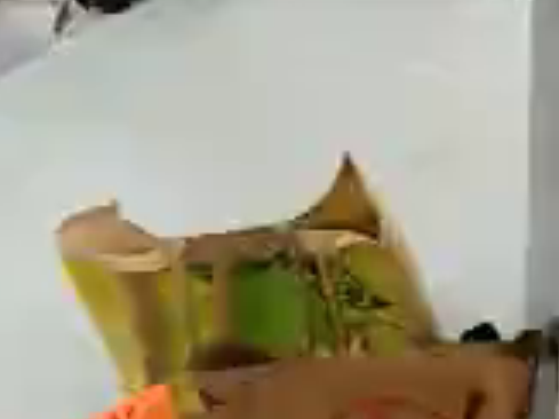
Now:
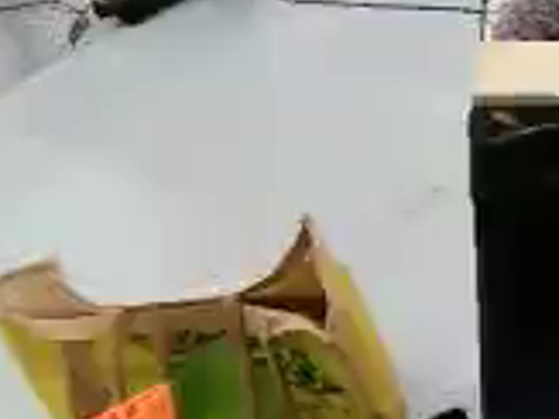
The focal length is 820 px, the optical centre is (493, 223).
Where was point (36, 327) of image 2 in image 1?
[104, 262]
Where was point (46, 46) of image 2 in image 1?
[34, 36]
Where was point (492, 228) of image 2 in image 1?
out of view
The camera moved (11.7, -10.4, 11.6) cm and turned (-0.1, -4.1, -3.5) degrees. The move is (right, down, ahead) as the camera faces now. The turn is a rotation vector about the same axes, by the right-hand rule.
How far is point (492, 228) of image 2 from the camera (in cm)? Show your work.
In image 1: out of view, so can't triangulate
Depth ≈ 37.0 cm
